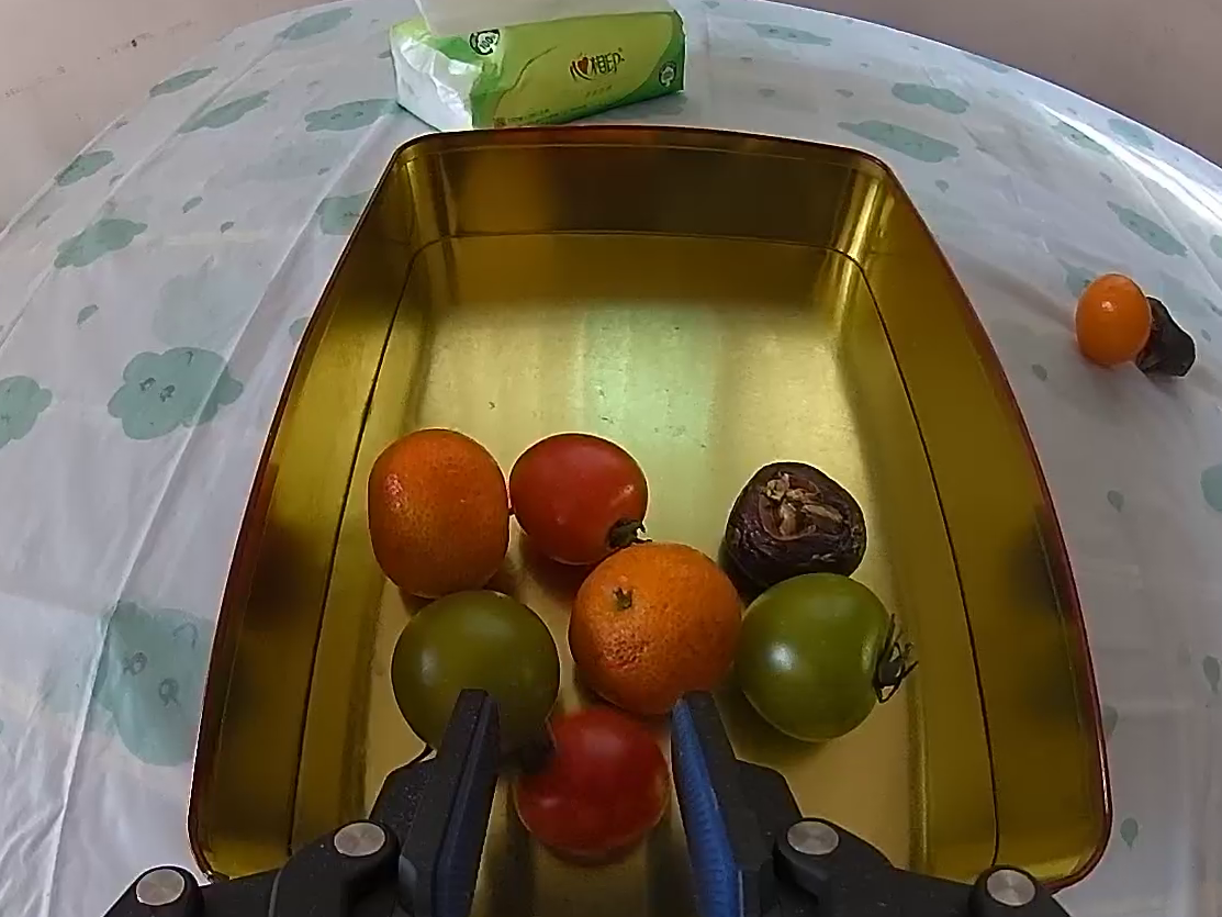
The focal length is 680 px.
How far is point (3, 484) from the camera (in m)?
0.20
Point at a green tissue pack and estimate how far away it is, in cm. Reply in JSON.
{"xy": [539, 55], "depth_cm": 25.6}
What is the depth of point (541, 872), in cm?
13.8
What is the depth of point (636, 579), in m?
0.14
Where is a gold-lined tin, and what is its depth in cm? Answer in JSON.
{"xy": [973, 406], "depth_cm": 16.0}
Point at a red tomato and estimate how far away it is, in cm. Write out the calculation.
Pixel: (578, 496)
Opposite edges: (521, 529), (636, 465)
Span in pixels = √((636 - 521)² + (529 - 465)²) = 132 px
Actual span ≈ 3.2 cm
Distance = focal length · actual span / span in pixels = 680 · 3.2 / 132 = 16.5 cm
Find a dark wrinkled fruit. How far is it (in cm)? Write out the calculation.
Pixel: (794, 526)
Opposite edges: (722, 543), (859, 505)
Span in pixels = √((859 - 722)² + (543 - 505)²) = 142 px
Actual span ≈ 3.6 cm
Distance = focal length · actual span / span in pixels = 680 · 3.6 / 142 = 17.2 cm
